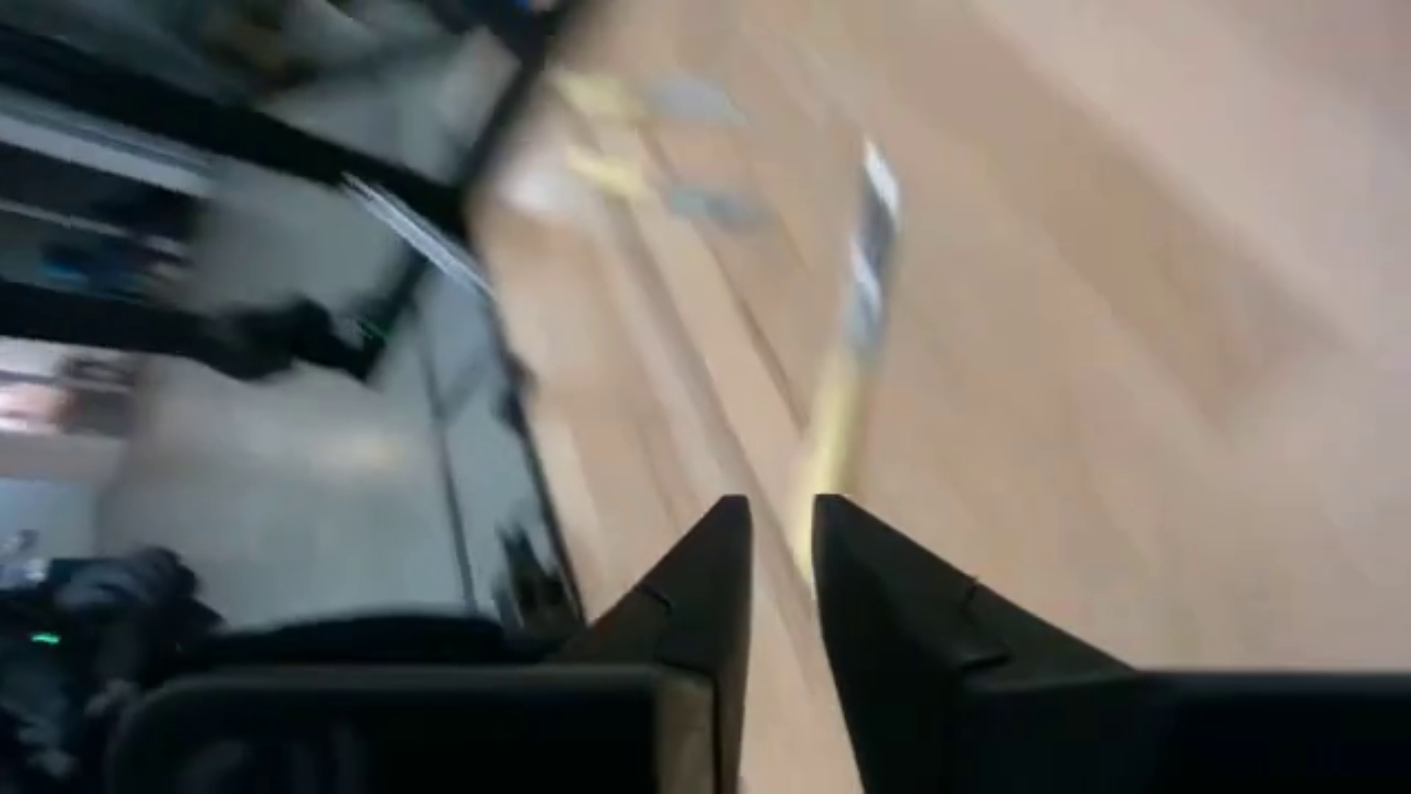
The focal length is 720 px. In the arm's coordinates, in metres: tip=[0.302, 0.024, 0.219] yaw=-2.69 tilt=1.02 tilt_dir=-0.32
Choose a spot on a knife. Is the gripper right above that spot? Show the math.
Knife: at (849, 331)
Spot straight below the gripper: (1212, 569)
Gap right in the image ≈ -0.140 m
Gap up in the image ≈ 0.124 m
Image right, in the arm's axes = (cos(yaw), sin(yaw)) = (cos(-2.69), sin(-2.69)) = (-0.900, -0.436)
Image up, in the arm's axes = (-sin(yaw), cos(yaw)) = (0.436, -0.900)
Move = gap right × image right + gap up × image up = -0.140 × (-0.900, -0.436) + 0.124 × (0.436, -0.900) = (0.180, -0.051) m
Goal = tip + move = (0.302, 0.024) + (0.180, -0.051) = (0.482, -0.027) m
Length of the move = √(0.180² + (-0.051)²) = 0.187 m
Lined up (within 0.02 m)? 0.187 ≥ 0.02, so no
